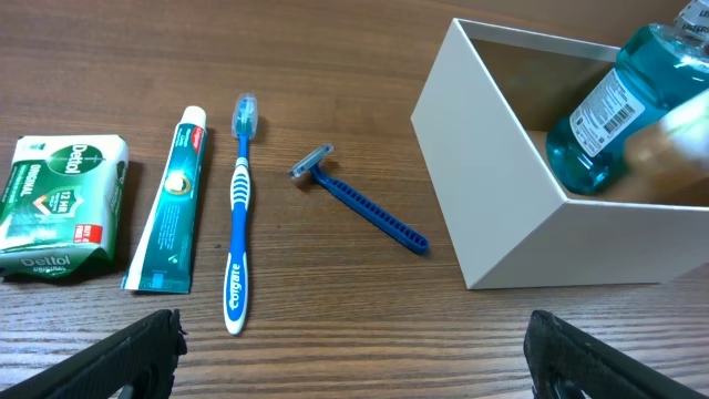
What's the distance between the gripper's fingertips and the mouthwash bottle (centimetres)? Number only.
30.6

